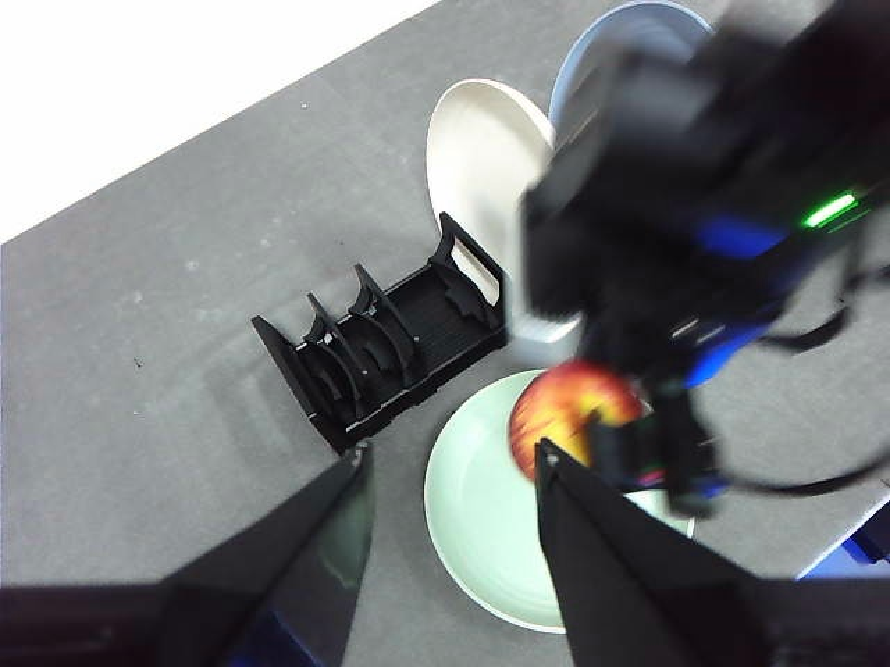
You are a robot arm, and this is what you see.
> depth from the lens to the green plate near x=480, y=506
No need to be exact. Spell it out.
fifty centimetres
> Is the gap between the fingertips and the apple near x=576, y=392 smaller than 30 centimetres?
yes
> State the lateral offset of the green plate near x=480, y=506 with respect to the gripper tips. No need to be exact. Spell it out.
right by two centimetres
